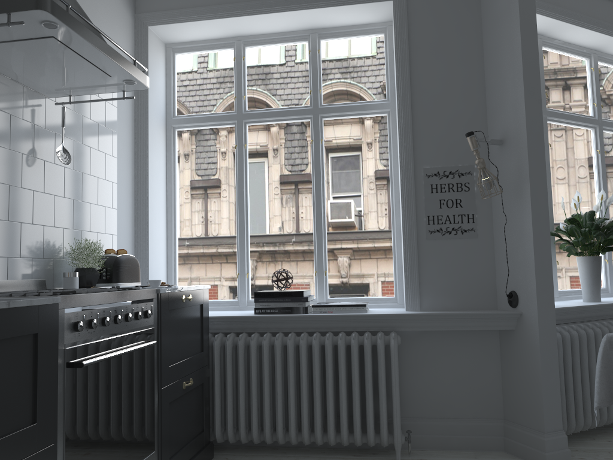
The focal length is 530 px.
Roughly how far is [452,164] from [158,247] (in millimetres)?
2105

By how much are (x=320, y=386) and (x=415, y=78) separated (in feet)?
6.69

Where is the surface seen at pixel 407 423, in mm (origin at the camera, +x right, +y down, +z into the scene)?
(624, 1190, 3263)

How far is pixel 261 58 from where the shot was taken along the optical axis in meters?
3.98

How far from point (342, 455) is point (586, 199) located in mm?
2794

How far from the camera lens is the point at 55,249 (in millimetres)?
2772

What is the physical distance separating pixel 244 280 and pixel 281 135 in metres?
1.10

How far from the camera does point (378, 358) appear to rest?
310cm

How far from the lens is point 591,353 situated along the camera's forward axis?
3338mm

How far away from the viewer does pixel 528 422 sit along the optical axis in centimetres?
301

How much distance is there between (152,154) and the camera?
377cm

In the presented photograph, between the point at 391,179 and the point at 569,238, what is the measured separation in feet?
4.61

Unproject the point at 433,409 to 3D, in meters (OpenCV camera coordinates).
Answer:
(0.78, 1.11, 3.26)

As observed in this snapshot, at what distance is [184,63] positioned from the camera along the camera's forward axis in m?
4.08

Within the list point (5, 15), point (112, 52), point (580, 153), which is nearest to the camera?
point (5, 15)

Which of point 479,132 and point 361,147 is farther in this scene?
point 361,147

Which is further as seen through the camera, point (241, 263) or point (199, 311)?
point (241, 263)

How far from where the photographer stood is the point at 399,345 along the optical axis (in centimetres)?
332

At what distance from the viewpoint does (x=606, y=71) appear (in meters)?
4.54

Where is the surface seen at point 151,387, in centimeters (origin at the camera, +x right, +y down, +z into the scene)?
(-72, 73, 245)

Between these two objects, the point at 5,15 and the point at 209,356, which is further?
the point at 209,356

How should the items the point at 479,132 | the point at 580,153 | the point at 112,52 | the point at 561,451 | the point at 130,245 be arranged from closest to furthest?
the point at 112,52 < the point at 561,451 < the point at 479,132 < the point at 130,245 < the point at 580,153

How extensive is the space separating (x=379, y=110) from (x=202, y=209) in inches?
58.6
